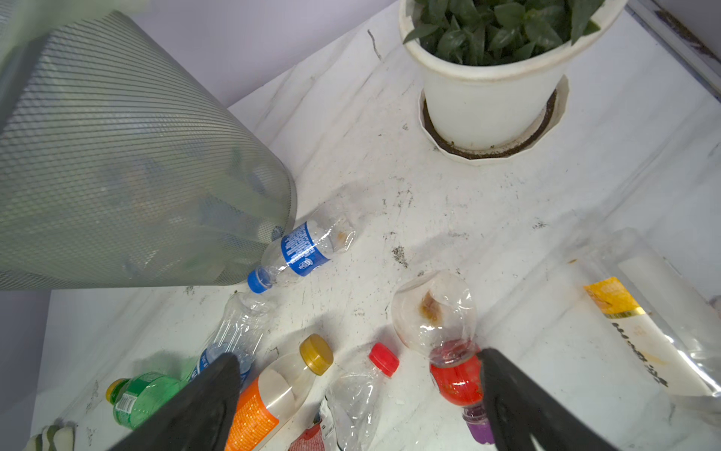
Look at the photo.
> From the camera, which is not to the left of the other, the blue-capped bottle at (x=321, y=238) or the red label at (x=456, y=379)?
the red label
> If you nudge a selection box from the blue-capped bottle at (x=321, y=238) to the potted plant at (x=494, y=50) on this image using arrow keys, do you press right or left?
right
> If the arm drove the camera straight at either of the potted plant at (x=494, y=50) or the blue-capped bottle at (x=321, y=238) at the same speed, which would leave less time to stop before impact?
the potted plant
> If this photo were converted to a disparity image with closer points shown lighter, which would be lighter, the red label at (x=456, y=379) or the green bottle at (x=139, y=395)?
the red label
> Were the potted plant at (x=494, y=50) moved across to the gripper's other side, would it appear right of the gripper in the image?
no
> Scanning sideways across the image, starting from which edge, right or left, would the green bottle at (x=139, y=395) turn up sooner?
left
